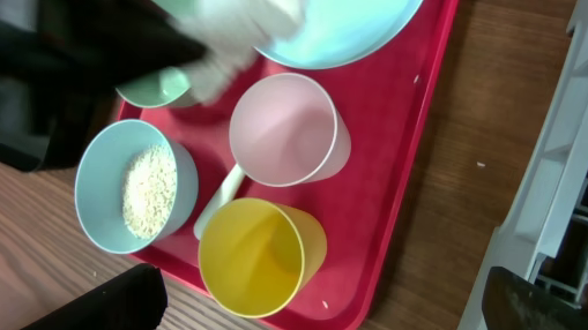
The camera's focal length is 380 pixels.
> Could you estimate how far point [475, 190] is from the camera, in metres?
0.274 m.
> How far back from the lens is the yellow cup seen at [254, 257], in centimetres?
30.9 cm.
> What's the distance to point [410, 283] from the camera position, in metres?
0.287 m.
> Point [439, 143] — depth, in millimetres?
287 mm.
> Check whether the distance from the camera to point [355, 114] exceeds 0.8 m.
Nope.
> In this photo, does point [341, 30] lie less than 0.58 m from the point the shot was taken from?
Yep.
